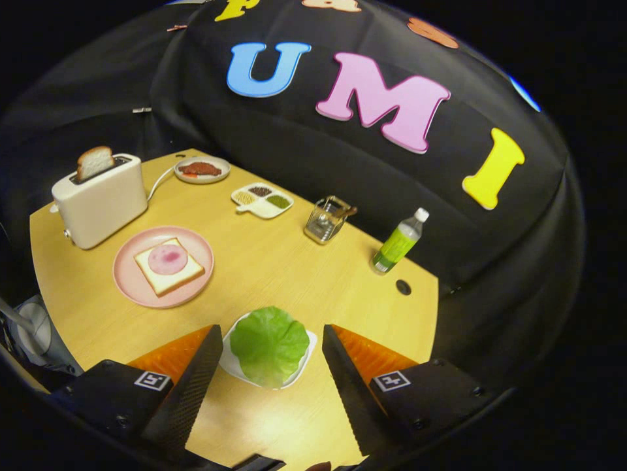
Q: From where this photo was taken, how far away is the surface at (134, 271), in millimetres? Number only.
A: 299
Q: What's the camera depth reading for the white toaster at pixel (105, 203), in millimetres? Number only.
A: 275
Q: The surface at (247, 313) closer than the surface at (282, 264)?
A: yep
Q: What's the z-distance of the surface at (443, 250) from the camera, in millimetres? Number only.
A: 657
Q: Give the depth of the surface at (104, 216) relative to the camera. Report lengths in millimetres. Number only.
A: 285
